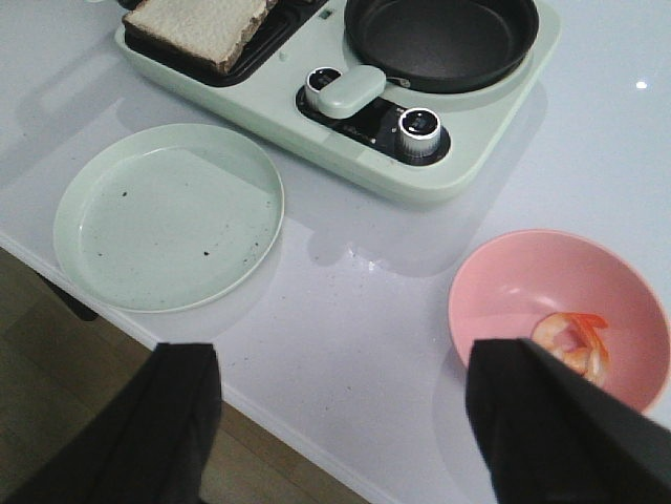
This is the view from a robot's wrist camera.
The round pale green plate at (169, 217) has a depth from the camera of 437 mm.
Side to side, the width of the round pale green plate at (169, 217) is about 183 mm.
